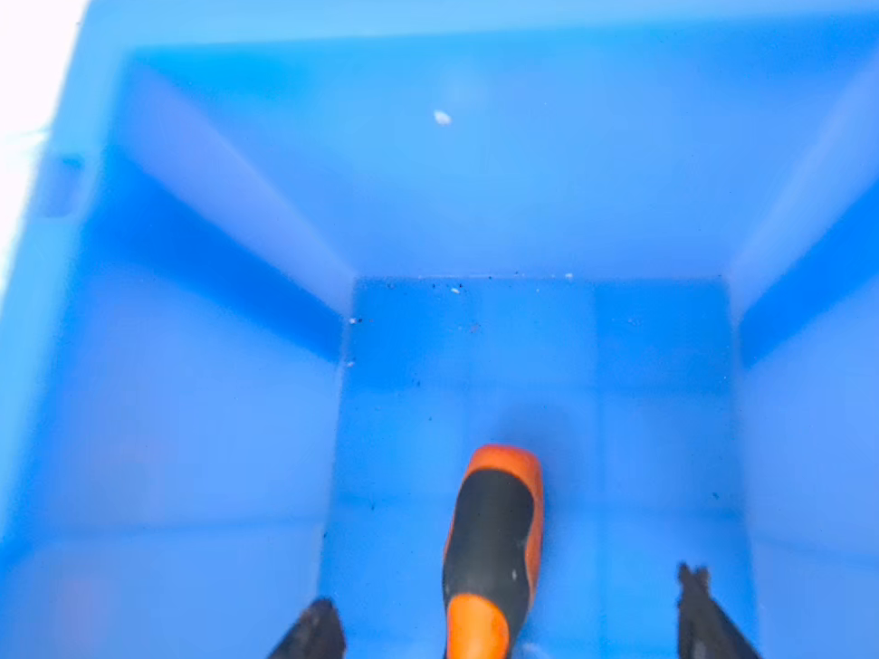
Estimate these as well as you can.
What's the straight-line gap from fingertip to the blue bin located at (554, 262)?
About 11.3 cm.

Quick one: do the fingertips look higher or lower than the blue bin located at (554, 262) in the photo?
Lower.

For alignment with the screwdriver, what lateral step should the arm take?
Left by 0.5 cm.

